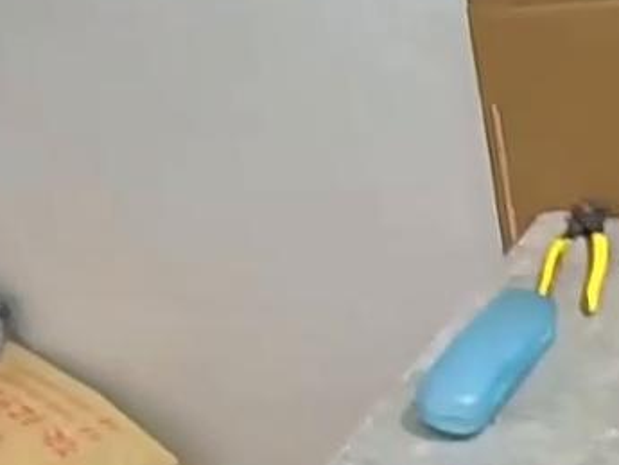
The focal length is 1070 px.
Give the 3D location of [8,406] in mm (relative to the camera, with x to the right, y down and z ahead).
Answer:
(-380, 219, 1352)

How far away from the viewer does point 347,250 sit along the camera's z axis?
1560 millimetres

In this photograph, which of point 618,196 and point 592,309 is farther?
point 618,196

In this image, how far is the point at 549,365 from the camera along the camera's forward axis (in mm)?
735

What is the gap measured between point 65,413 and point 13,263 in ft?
1.015

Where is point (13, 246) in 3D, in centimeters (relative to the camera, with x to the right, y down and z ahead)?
(-43.8, 2.1, 157.7)

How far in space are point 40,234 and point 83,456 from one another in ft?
1.349

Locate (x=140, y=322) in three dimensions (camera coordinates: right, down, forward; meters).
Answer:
(-0.262, 0.139, 1.665)

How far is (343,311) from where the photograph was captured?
5.467ft

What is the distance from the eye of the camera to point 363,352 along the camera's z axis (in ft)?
5.449

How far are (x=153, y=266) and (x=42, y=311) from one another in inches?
7.15

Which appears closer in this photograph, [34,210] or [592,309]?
[592,309]

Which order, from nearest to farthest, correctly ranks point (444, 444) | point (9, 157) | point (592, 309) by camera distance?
point (444, 444), point (592, 309), point (9, 157)

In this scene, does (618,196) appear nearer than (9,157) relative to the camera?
Yes

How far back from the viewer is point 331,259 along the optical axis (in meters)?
1.602

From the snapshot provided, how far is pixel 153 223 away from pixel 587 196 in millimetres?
844

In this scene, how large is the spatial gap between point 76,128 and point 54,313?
283 mm

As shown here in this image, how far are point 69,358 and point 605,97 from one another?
995 millimetres

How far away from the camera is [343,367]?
1686mm

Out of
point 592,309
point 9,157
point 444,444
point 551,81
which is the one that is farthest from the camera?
point 9,157

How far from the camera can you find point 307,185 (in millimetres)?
1533

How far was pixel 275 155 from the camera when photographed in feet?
5.135

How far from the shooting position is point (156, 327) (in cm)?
166.8
